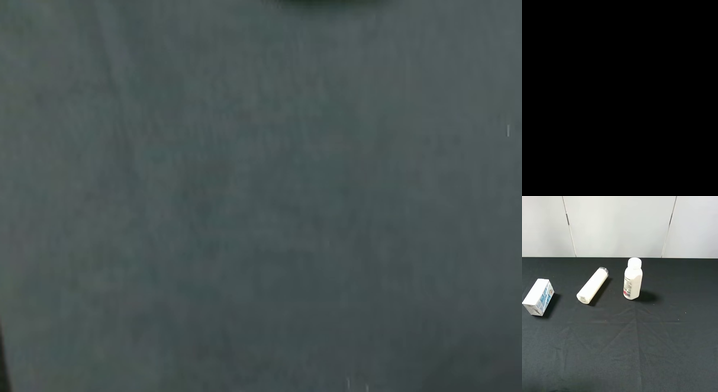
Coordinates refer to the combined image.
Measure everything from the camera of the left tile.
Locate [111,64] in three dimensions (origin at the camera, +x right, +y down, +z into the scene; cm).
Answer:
(-6.4, -5.7, 38.5)

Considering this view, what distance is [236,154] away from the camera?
0.38m

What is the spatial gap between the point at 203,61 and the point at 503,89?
0.433 feet

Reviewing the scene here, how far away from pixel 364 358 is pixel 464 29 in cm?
14.9

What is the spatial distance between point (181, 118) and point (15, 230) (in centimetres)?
8.3

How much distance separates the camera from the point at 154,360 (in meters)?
0.38

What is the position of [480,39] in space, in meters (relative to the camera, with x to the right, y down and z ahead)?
(0.097, -0.069, 0.378)

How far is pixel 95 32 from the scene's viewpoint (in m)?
0.39

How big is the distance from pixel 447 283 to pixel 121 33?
17.7 centimetres

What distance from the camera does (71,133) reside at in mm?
384

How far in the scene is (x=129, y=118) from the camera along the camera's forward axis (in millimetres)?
383

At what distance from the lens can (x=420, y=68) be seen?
0.38 m

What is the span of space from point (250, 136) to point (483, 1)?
11.9cm

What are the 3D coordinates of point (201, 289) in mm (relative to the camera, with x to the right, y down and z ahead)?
(-25, 39, 378)

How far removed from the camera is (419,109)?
1.241 feet

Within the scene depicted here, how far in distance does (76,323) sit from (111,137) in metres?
0.08

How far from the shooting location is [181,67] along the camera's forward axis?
0.38m

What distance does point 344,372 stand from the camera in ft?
1.23
